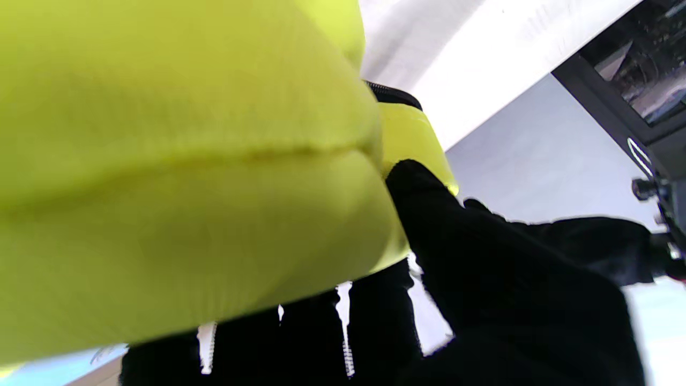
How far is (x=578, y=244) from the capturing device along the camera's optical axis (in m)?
0.24

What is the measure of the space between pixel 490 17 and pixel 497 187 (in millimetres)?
797

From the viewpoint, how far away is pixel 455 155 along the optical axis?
3.299ft

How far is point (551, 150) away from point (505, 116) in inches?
6.46

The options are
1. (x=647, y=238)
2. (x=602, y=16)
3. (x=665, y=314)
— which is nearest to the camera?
(x=647, y=238)

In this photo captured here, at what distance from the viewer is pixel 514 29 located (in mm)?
330

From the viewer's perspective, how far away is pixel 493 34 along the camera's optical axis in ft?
1.02

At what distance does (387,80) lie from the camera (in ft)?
0.87

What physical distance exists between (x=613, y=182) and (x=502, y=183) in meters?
0.27

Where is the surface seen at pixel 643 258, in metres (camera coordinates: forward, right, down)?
(0.224, 0.244, 0.051)

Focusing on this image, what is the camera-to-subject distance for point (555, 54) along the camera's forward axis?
0.53 meters

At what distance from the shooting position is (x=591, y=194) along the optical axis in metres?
0.82

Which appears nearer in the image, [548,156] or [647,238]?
[647,238]

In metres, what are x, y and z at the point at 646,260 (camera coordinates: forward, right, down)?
(0.224, 0.246, 0.053)

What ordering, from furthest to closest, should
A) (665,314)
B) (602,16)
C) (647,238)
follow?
(665,314), (602,16), (647,238)

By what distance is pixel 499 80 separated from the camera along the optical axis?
18.59 inches

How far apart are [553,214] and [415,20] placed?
92.3cm

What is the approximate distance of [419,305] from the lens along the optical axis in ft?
2.67

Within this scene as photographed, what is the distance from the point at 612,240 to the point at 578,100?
801 millimetres

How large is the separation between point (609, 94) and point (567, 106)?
93mm

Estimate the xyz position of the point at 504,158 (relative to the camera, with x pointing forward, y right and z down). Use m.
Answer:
(0.926, 0.552, -0.106)
